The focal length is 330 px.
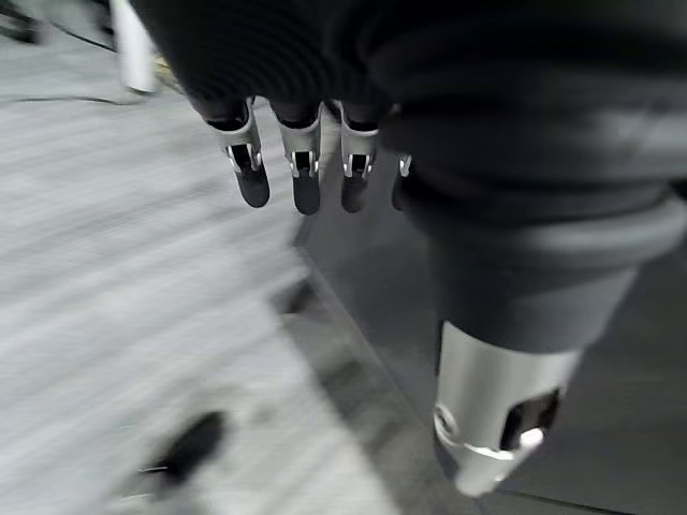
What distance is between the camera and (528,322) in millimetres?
69

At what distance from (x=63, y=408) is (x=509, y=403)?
2.059 ft

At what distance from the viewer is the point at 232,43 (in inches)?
2.41

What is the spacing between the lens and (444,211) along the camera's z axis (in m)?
0.065

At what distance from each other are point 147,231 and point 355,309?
1.522ft

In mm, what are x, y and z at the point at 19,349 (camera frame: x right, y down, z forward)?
(-492, 109, 502)

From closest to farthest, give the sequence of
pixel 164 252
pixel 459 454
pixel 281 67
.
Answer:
pixel 281 67
pixel 459 454
pixel 164 252

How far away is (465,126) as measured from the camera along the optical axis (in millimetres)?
53

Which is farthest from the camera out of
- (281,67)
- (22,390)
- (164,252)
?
(164,252)

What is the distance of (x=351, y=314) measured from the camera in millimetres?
462

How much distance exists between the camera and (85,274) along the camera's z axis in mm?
580

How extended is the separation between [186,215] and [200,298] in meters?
0.190

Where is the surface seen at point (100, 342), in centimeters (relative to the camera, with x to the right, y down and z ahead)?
(-39.7, 10.6, 53.9)

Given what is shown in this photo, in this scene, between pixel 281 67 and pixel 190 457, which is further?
pixel 190 457

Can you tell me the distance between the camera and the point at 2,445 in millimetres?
449

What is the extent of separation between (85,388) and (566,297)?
0.643 meters

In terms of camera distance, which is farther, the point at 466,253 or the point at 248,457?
the point at 248,457

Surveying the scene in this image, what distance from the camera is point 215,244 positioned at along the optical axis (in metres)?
0.678

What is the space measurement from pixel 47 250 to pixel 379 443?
67.2 centimetres

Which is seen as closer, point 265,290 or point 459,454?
point 459,454

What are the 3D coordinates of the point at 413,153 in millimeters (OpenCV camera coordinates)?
(12, -24, 65)

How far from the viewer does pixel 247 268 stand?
676 mm
